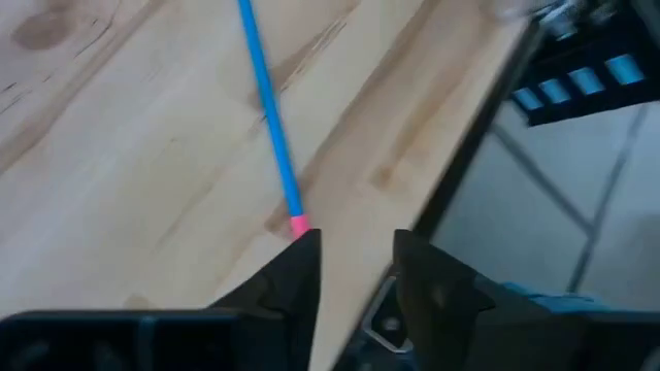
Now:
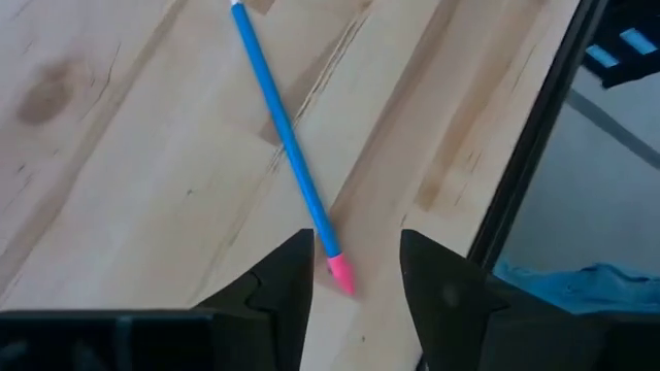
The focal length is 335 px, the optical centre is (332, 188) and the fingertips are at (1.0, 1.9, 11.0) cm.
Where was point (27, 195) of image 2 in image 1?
[13, 113]
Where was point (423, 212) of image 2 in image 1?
[376, 191]
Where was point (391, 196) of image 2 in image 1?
[351, 173]
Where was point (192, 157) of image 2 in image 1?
[181, 109]
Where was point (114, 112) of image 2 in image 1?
[113, 53]
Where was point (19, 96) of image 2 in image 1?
[17, 19]
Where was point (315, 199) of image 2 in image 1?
[286, 165]
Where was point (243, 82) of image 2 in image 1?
[237, 53]
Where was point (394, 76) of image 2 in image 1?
[364, 75]
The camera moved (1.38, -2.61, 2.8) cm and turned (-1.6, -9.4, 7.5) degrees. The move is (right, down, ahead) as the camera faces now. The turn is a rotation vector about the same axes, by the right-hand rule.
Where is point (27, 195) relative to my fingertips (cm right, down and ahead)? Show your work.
In image 1: (13, 113)
Lens distortion: small
Without the rotation = (13, 113) rotated by (1.6, 9.4, -7.5) degrees = (97, 147)
Shift in x = 97 - 27 = 70 px
Pixels from centre = 97 - 332 = -235 px
Depth = (focal length * move right - pixels from centre * move ahead) / shift = (335 * 1.38 - (-235) * 2.8) / 70 = (462.3 - (-658)) / 70 = 1120.3 / 70 = 16.0 cm
Right of the camera: about -14.8 cm
Down from the camera: about 0.3 cm
Offset = (right, down, depth) - fingertips = (-14.8, 0.3, 16.0) - (1.0, 1.9, 11.0) = (-15.8, -1.6, 5.0) cm
Between the fingers? no
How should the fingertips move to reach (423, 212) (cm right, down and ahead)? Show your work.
In image 1: (376, 191)
Lens distortion: small
Without the rotation = (376, 191) rotated by (1.6, 9.4, -7.5) degrees = (433, 172)
Shift in y = 172 - 212 = -40 px
Pixels from centre = 172 - 188 = -16 px
Depth = (focal length * move down - pixels from centre * move ahead) / shift = (335 * (-2.61) - (-16) * 2.8) / (-40) = (-874.35 - (-44.8)) / (-40) = -829.55 / (-40) = 20.7 cm
Right of the camera = (x - centre x) * depth / focal length = (423 - 332) * 20.7 / 335 = 5.6 cm
Down from the camera = (y - centre y) * depth / focal length = (212 - 188) * 20.7 / 335 = 1.5 cm
Offset = (right, down, depth) - fingertips = (5.6, 1.5, 20.7) - (1.0, 1.9, 11.0) = (4.6, -0.4, 9.7) cm
Between the fingers? no
